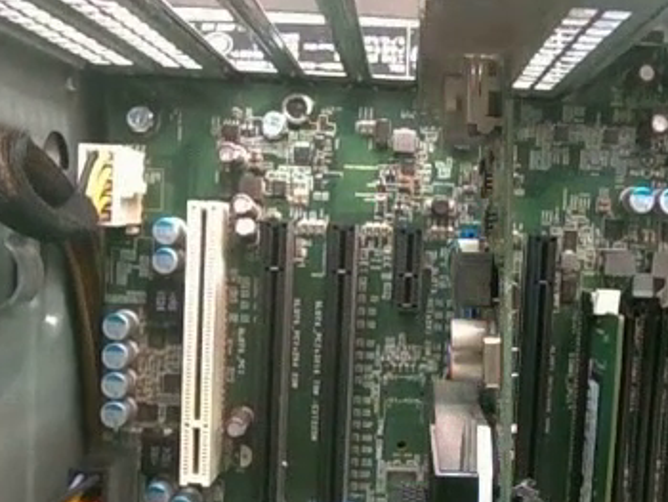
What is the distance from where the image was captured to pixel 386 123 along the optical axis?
0.23m

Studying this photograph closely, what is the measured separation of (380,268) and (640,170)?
8.8cm

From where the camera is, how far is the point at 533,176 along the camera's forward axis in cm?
23.2

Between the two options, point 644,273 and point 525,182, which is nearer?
point 644,273

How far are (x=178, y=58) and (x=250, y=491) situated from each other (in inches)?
5.27

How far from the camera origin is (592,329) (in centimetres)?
22.1

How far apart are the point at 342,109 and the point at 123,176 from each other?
6.8cm

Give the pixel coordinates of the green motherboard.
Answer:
(396, 191)

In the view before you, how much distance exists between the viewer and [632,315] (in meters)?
0.22

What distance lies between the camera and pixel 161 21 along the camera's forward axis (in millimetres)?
177

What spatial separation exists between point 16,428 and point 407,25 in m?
0.15

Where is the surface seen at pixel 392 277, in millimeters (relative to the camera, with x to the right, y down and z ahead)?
(18, 8, 231)

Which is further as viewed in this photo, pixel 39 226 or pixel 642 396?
pixel 642 396

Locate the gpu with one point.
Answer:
[460,468]

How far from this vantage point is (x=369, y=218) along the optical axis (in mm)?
237

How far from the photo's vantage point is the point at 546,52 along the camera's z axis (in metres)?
0.17

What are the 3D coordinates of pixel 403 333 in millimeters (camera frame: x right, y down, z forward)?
(22, 26, 237)

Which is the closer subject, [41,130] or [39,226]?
[39,226]

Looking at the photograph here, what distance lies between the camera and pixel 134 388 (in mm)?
243
